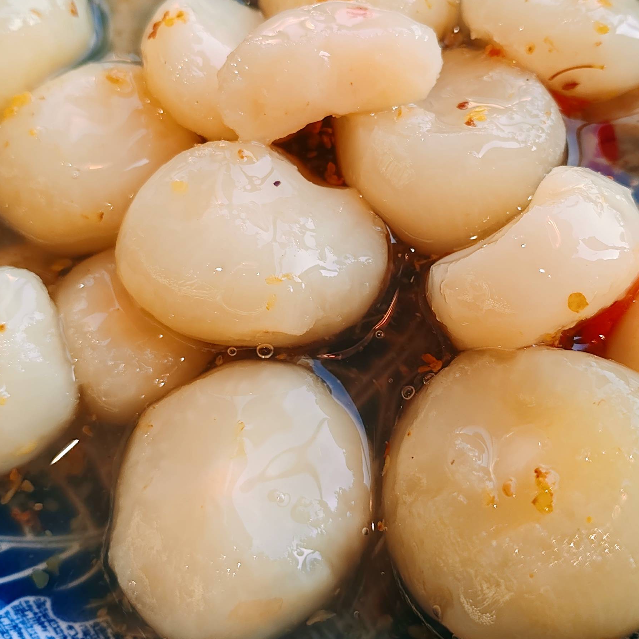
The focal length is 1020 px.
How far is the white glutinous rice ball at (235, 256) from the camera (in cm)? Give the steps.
Edges: (115, 243), (388, 243)
Actual size ≈ 4.0 cm
Size in the image = 388 - 115 = 273 px
Distance = focal length * actual size / size in the image = 1020 * 4.0 / 273 = 14.9 cm
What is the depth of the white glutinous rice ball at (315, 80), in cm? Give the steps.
Edges: (218, 93), (434, 32)
Actual size ≈ 3.4 cm
Size in the image = sqrt((434 - 218)^2 + (93 - 32)^2) = 224 px
Distance = focal length * actual size / size in the image = 1020 * 3.4 / 224 = 15.5 cm
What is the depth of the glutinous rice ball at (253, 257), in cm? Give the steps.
Edges: (115, 243), (389, 243)
Actual size ≈ 4.0 cm
Size in the image = 389 - 115 = 274 px
Distance = focal length * actual size / size in the image = 1020 * 4.0 / 274 = 14.9 cm
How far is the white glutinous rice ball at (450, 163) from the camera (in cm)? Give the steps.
Edges: (367, 202), (548, 91)
Actual size ≈ 3.3 cm
Size in the image = sqrt((548 - 367)^2 + (202 - 91)^2) = 212 px
Distance = focal length * actual size / size in the image = 1020 * 3.3 / 212 = 15.9 cm
